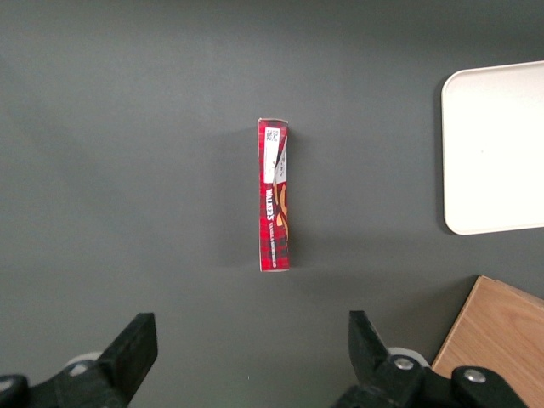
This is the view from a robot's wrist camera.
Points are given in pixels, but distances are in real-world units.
The spot at (252, 67) and the spot at (439, 208) sit about 38.7cm from each other.
Depth-wise, of the tray at (497, 153) and the cookie box at (272, 195), the nearer is the cookie box.
The camera is separated from the spot at (479, 194) by 55.0cm.
In camera coordinates, the spot at (92, 118) has a depth of 53.6cm.
